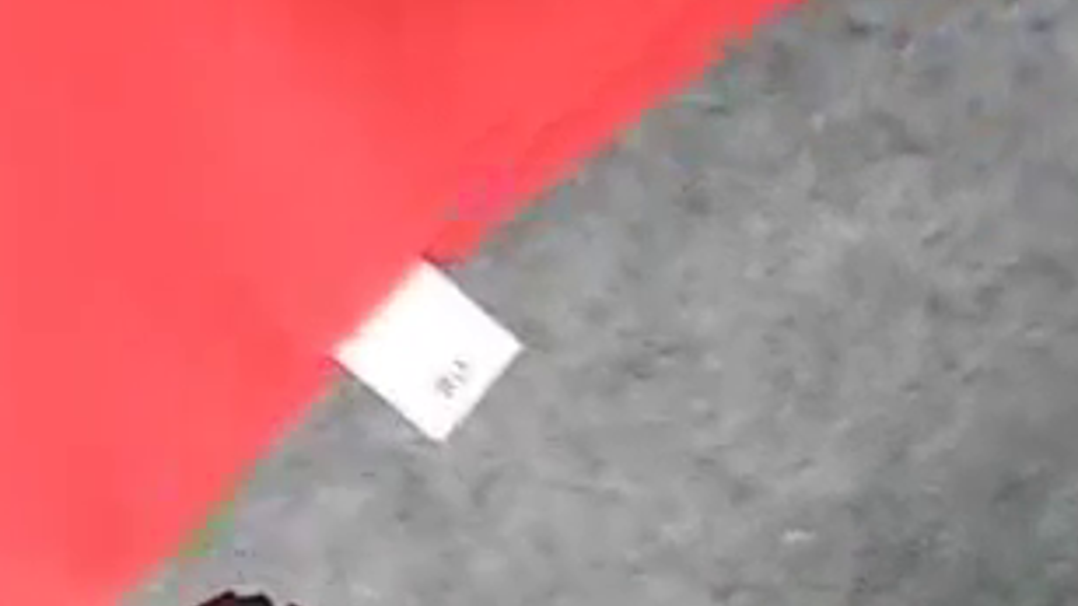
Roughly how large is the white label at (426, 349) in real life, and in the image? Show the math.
Real span ≈ 1.9 cm
Endpoints: (381, 309), (481, 398)
Span in pixels = √((481 − 381)² + (398 − 309)²) = 134 px
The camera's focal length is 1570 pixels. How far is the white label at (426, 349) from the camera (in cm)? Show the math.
Depth = focal length × real span / span in pixels = 1570 × 1.9 / 134 = 22.3 cm
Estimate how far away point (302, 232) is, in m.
0.20
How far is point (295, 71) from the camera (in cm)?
18.8
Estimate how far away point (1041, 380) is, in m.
0.21
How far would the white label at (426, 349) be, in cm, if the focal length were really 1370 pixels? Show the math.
Depth = focal length × real span / span in pixels = 1370 × 1.9 / 134 = 19.4 cm
